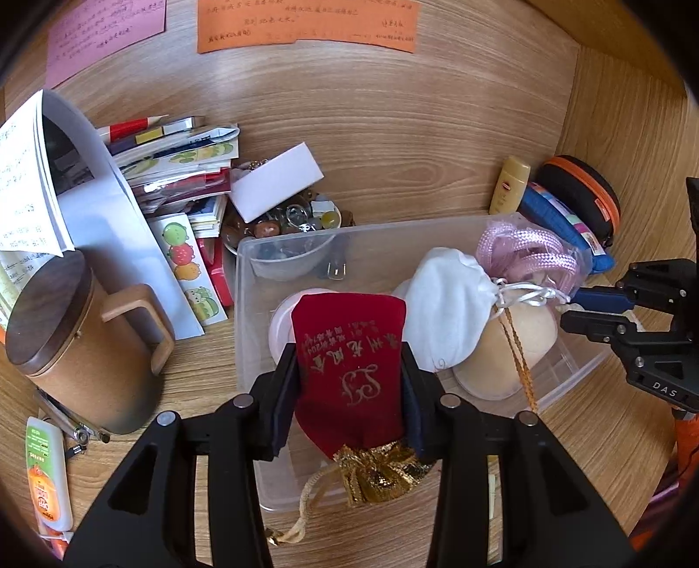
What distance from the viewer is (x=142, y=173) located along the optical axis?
0.384 ft

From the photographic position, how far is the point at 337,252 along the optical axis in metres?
0.202

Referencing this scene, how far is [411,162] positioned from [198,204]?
0.238 m

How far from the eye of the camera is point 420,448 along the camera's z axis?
6.4cm

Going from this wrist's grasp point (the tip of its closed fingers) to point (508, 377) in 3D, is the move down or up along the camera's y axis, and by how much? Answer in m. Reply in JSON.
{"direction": "down", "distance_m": 0.027}

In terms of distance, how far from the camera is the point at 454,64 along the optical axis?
20.8cm

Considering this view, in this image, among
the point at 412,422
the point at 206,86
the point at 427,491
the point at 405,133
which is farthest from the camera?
the point at 405,133

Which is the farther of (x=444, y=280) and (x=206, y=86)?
(x=206, y=86)

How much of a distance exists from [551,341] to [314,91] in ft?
0.915

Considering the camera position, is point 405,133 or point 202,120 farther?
point 405,133

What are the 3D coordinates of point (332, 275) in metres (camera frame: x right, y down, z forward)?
(-0.014, -0.007, 0.228)

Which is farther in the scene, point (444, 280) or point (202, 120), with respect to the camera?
point (202, 120)

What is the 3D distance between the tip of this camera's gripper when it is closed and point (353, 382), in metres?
0.039

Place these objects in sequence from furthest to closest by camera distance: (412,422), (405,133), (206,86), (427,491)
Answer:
(405,133) > (206,86) > (427,491) > (412,422)

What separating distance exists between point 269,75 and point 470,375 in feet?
0.961

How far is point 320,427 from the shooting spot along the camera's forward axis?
0.297 feet

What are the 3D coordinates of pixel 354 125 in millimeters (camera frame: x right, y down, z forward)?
(5, -160, 240)

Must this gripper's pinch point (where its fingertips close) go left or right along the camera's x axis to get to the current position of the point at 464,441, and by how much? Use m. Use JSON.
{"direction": "right", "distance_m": 0.030}

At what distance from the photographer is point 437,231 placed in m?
0.206

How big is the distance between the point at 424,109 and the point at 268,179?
195 millimetres

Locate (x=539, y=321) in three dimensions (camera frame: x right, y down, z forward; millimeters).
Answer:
(123, 25, 141)

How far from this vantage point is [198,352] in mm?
192

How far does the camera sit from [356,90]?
0.213m

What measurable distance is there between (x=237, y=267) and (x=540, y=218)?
37.1 cm

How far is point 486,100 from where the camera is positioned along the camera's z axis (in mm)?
248

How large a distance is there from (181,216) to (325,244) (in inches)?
4.03

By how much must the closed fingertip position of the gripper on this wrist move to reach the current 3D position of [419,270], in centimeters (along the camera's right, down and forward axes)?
(3.9, -4.2, 1.7)
